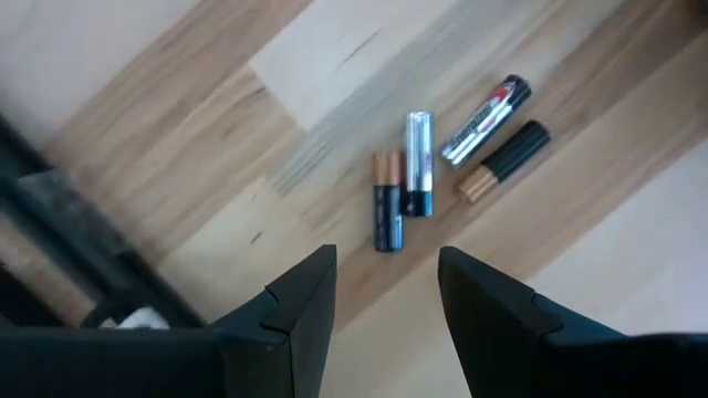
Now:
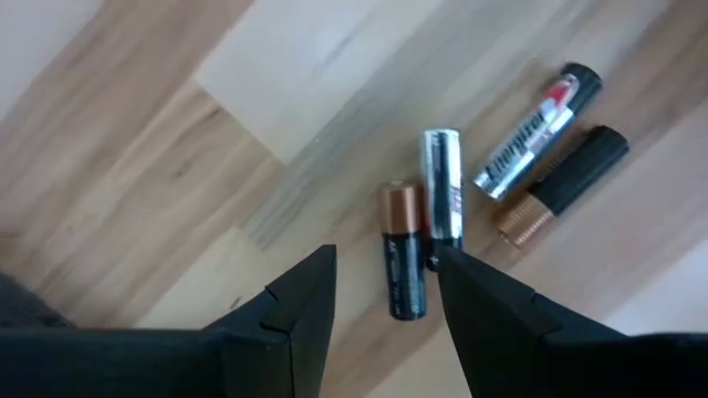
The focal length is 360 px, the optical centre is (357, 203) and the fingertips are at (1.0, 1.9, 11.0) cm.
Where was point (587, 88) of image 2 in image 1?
[522, 92]
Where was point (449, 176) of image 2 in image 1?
[424, 145]
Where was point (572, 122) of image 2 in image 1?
[511, 114]
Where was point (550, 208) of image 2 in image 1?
[496, 176]
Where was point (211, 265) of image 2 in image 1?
[241, 206]
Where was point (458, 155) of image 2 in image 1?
[430, 131]
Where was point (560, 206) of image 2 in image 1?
[503, 174]
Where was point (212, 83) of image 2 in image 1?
[262, 68]
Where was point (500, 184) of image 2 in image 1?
[459, 154]
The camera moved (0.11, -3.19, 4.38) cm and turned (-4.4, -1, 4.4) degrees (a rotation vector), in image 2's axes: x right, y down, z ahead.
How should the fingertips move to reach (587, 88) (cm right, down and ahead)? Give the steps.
Same point in image 1: (522, 92)
Lens distortion: small
Without the rotation = (522, 92) rotated by (4.4, 1, -4.4) degrees = (524, 47)
Parallax in x = 524 − 587 = -63 px
Pixels from centre = 524 − 357 = 167 px
Depth = (focal length × move right − pixels from centre × move ahead) / parallax = (360 × 0.11 − 167 × 4.38) / (-63) = (39.6 − 731.46) / (-63) = -691.86 / (-63) = 11.0 cm
Right of the camera ≈ 7.2 cm
Down from the camera ≈ -3.6 cm
From the fingertips = (right, down, depth) − fingertips = (7.2, -3.6, 11.0) − (1.0, 1.9, 11.0) = (6.2, -5.5, 0.0) cm
Would closing now pinch that exact spot? no
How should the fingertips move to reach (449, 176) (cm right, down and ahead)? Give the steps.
Same point in image 1: (424, 145)
Lens distortion: small
Without the rotation = (424, 145) rotated by (4.4, 1, -4.4) degrees = (426, 111)
Parallax in y = 111 − 176 = -65 px
Pixels from centre = 111 − 203 = -92 px
Depth = (focal length × move down − pixels from centre × move ahead) / parallax = (360 × (-3.19) − (-92) × 4.38) / (-65) = (-1148.4 − (-402.96)) / (-65) = -745.44 / (-65) = 11.5 cm
Right of the camera = (x − centre x) × depth / focal length = (449 − 357) × 11.5 / 360 = 2.9 cm
Down from the camera = (y − centre y) × depth / focal length = (176 − 203) × 11.5 / 360 = -0.9 cm
From the fingertips = (right, down, depth) − fingertips = (2.9, -0.9, 11.5) − (1.0, 1.9, 11.0) = (1.9, -2.8, 0.5) cm
Would closing now pinch that exact spot? no
